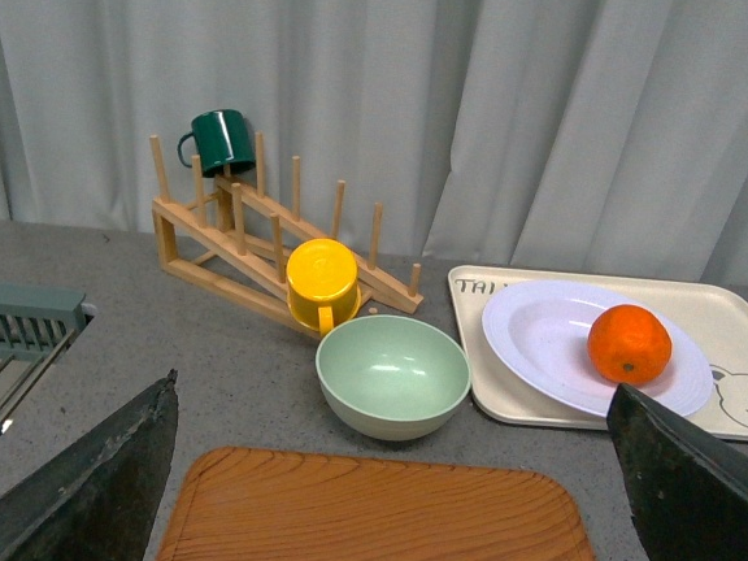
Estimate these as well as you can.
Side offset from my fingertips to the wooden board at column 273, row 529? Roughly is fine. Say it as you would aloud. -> Left six centimetres.
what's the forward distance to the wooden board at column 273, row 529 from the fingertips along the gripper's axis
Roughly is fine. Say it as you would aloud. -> Sixteen centimetres.
